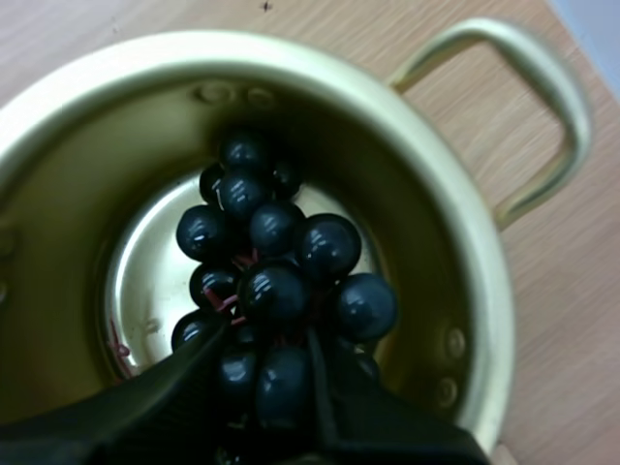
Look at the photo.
Prompt: For this image, determine the depth of the pot @ (464,292). Answer in mm.
Response: 106 mm.

Prompt: For this image, determine the depth of the grapes @ (276,282). Answer in mm.
Response: 105 mm.

Prompt: For this image, determine the depth of the point at (83,323). Answer in mm.
Response: 156 mm.

Prompt: For this image, determine the depth of the point at (384,304). Answer in mm.
Response: 105 mm.

Prompt: For this image, determine the depth of the point at (311,249). Answer in mm.
Response: 107 mm.

